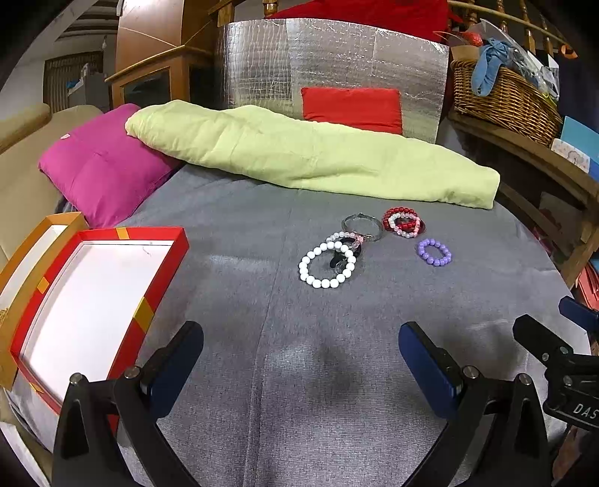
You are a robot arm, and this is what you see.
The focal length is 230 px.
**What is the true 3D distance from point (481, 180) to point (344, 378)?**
52.3 cm

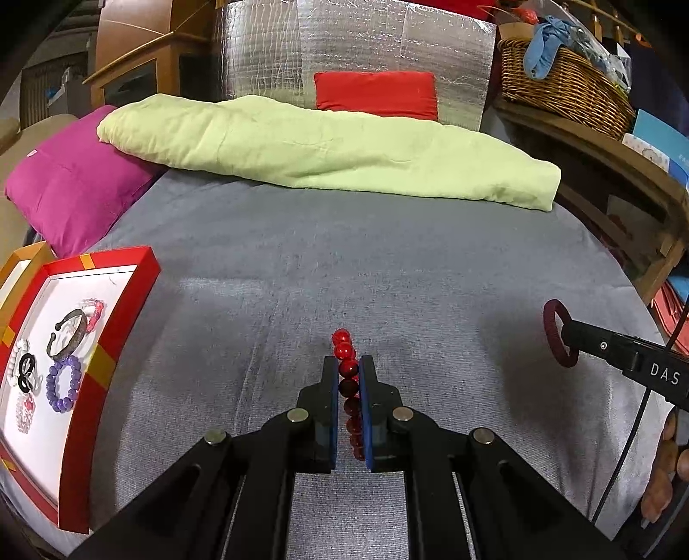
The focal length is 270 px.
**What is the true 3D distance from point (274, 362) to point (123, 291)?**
14.1 cm

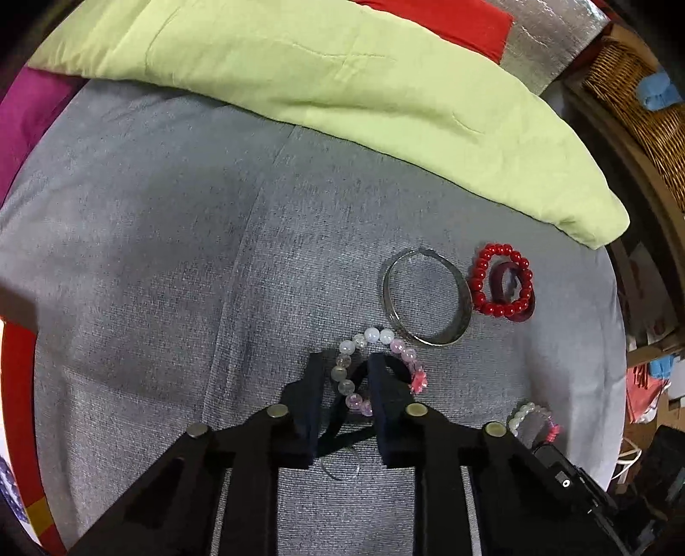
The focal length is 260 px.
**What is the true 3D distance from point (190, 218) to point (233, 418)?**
10.9 cm

